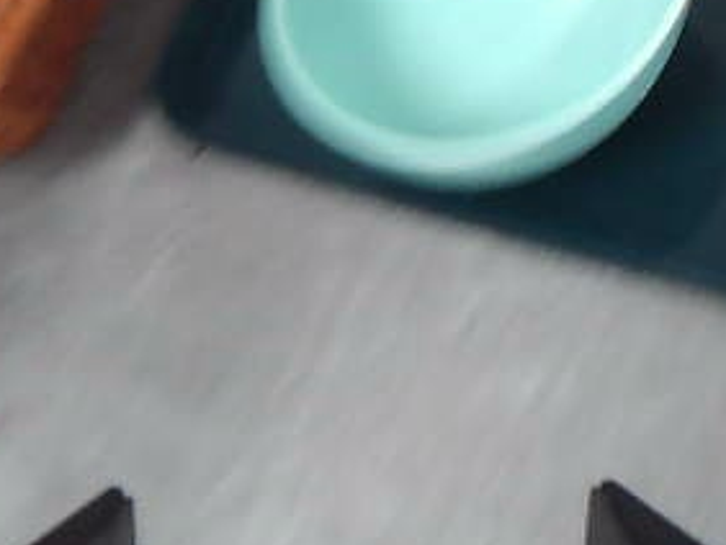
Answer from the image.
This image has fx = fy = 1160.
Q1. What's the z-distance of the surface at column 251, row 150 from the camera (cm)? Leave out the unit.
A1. 38.7

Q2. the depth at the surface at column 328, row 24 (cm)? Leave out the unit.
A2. 34.7

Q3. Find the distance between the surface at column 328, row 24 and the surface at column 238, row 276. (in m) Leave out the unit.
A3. 0.087

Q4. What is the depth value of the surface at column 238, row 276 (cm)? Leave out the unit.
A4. 37.5

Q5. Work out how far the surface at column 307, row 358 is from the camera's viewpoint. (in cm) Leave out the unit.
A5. 35.6

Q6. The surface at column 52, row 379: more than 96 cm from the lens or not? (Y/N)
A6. N.

